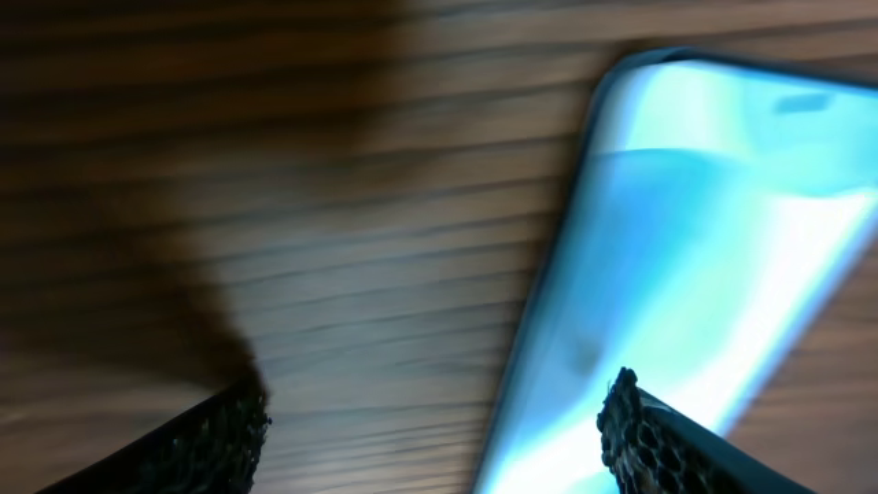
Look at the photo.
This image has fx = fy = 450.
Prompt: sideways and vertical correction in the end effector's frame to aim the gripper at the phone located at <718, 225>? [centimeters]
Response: 5.9 centimeters to the right, 3.6 centimeters up

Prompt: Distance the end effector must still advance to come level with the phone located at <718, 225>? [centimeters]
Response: ~1.4 centimeters

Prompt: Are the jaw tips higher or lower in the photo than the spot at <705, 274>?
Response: lower

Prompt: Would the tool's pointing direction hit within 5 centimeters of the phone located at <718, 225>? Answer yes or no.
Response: no

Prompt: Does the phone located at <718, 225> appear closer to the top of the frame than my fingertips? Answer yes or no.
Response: yes

